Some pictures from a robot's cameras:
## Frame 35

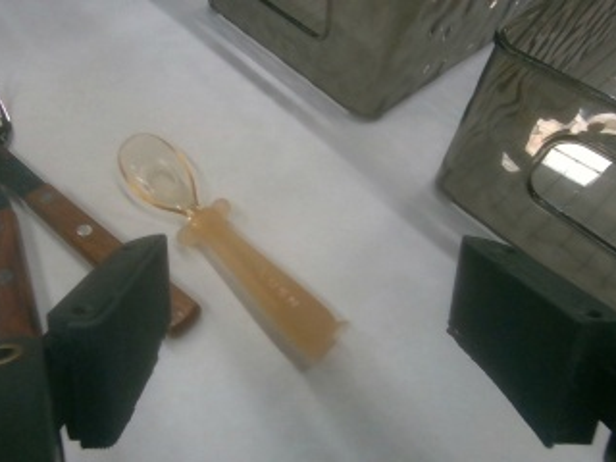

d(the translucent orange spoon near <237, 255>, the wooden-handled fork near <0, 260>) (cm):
9.6
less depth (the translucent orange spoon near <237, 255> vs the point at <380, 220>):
translucent orange spoon near <237, 255>
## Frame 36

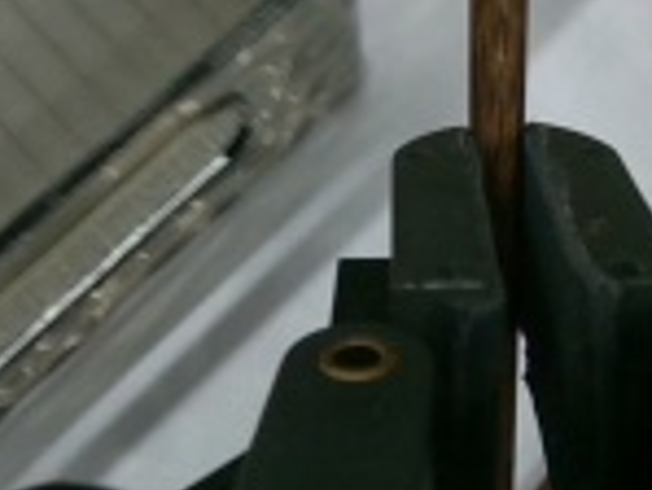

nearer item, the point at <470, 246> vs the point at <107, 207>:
point at <470, 246>
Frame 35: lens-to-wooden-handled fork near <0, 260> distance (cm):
15.9
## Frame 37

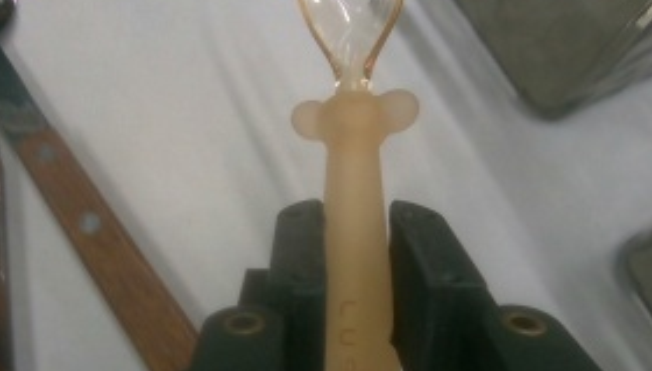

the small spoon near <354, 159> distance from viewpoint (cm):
8.7
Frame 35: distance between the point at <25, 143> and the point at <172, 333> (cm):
13.6
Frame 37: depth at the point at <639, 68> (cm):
16.3
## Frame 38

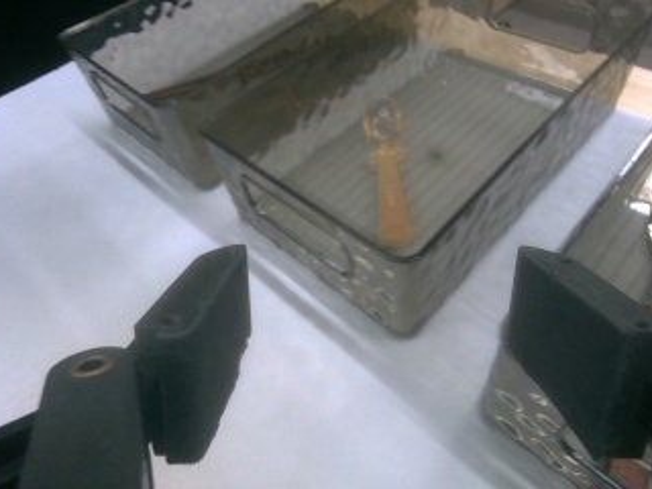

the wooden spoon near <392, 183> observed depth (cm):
29.7
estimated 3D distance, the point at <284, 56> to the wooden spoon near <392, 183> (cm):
11.9
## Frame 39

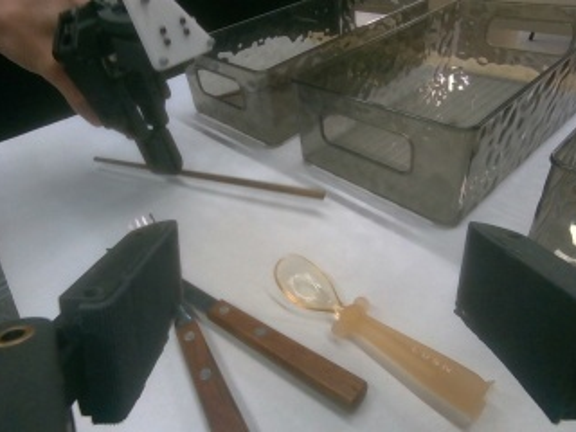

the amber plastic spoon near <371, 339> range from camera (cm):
20.5
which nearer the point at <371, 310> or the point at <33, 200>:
point at <371, 310>
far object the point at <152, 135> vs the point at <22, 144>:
point at <22, 144>
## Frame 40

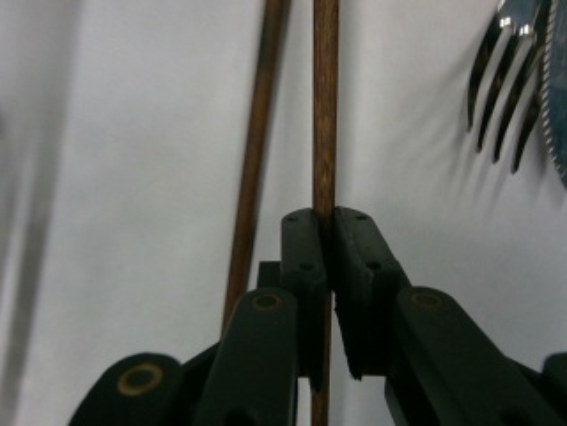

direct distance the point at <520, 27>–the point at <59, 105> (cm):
14.0
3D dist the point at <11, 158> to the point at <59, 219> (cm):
2.5
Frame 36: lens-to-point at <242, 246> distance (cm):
21.5
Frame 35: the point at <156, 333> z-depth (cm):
8.7
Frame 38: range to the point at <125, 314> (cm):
27.4
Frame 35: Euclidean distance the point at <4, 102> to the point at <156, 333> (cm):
21.5
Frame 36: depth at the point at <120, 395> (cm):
21.3
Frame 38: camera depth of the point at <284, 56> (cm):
31.2
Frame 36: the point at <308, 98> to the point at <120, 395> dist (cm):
7.6
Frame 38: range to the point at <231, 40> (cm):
44.8
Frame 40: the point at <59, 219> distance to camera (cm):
13.1
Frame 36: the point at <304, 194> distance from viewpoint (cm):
21.5
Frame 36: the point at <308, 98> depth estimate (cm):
19.4
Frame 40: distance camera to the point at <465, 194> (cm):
11.5
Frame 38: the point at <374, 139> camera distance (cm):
32.9
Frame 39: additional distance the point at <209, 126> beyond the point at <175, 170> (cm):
8.8
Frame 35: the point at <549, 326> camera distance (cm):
7.3
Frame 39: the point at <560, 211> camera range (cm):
19.5
